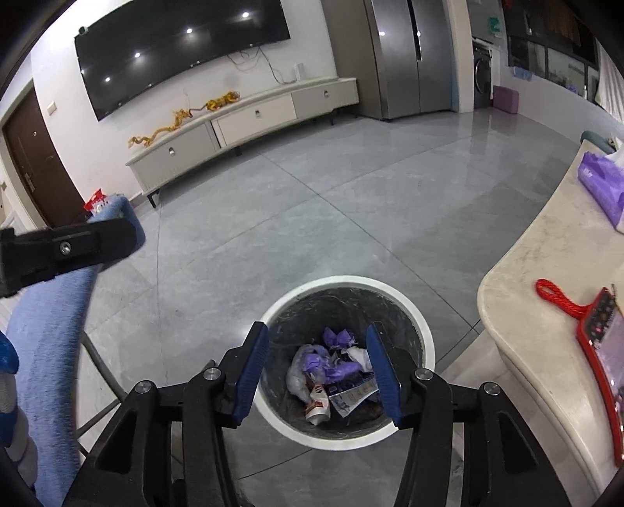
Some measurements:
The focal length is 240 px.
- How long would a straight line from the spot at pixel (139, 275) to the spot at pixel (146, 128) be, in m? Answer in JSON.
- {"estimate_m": 1.161}
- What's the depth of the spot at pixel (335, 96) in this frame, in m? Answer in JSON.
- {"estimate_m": 1.538}
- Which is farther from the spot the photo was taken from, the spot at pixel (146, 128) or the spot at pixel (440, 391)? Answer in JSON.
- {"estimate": "spot at pixel (146, 128)"}
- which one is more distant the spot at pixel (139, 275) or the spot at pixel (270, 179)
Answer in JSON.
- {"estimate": "spot at pixel (270, 179)"}
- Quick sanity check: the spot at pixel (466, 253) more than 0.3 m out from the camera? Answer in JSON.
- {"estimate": true}
